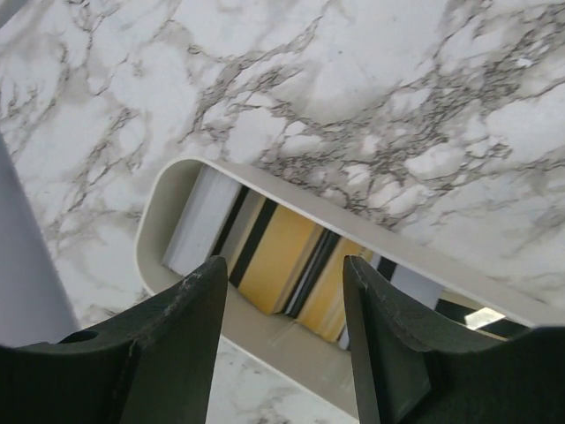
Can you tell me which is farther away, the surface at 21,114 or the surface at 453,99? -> the surface at 21,114
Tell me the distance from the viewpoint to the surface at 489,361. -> 4.2cm
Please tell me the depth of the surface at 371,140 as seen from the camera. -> 28.0cm
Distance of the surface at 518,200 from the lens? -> 24.5cm
